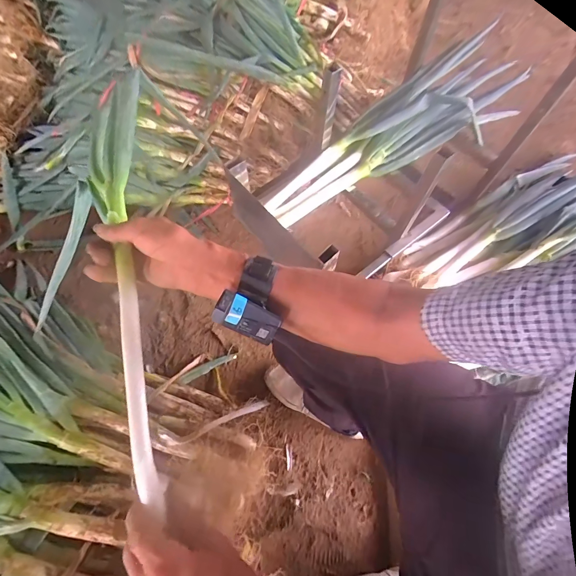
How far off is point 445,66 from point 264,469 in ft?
3.619

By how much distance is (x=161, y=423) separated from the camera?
70.6 centimetres

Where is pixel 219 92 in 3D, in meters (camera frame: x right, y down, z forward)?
(-0.202, -0.577, 0.997)

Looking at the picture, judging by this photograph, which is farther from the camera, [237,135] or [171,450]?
[237,135]

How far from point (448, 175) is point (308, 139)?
43.0cm

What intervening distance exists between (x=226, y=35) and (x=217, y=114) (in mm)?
209

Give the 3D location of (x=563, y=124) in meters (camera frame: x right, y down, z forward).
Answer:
(0.903, -0.536, 1.107)

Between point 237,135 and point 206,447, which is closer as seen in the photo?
point 206,447

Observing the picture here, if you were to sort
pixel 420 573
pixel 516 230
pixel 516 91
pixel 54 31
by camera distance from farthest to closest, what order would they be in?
pixel 516 91
pixel 54 31
pixel 516 230
pixel 420 573

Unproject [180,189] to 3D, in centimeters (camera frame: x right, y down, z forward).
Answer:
(-31.2, -28.5, 97.9)

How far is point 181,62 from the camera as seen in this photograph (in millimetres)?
964

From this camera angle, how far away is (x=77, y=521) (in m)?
0.548

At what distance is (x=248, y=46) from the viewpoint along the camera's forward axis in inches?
38.46

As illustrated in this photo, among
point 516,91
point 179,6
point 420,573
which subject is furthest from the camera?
point 516,91

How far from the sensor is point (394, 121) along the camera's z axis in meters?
0.812

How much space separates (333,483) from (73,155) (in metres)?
1.112

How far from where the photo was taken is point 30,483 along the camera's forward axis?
0.598 m

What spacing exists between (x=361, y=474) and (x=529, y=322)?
2.014 ft

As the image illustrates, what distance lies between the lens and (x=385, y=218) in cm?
82.1

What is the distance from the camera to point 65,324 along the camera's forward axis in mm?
747

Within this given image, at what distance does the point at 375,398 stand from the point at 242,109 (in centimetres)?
89.8

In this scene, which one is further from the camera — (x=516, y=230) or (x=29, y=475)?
(x=516, y=230)

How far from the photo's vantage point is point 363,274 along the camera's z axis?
789 millimetres
